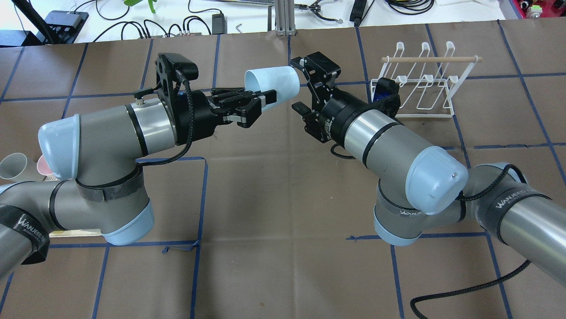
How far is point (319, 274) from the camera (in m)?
0.745
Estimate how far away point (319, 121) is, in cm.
48.2
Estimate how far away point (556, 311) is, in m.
0.693
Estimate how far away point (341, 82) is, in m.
0.978
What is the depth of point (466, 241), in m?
0.765
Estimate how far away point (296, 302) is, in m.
0.724
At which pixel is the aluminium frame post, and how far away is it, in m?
(285, 25), 1.032 m
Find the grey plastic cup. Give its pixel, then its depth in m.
(13, 165), 0.862 m
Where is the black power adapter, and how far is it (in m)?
(219, 23), 1.204 m
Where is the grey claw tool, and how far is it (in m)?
(315, 7), 1.221 m
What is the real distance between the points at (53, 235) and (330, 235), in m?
0.727
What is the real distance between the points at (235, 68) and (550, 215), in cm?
90.0
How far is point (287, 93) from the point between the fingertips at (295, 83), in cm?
2.6
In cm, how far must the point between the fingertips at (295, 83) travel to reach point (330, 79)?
11.2
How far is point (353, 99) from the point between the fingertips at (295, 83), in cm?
14.8
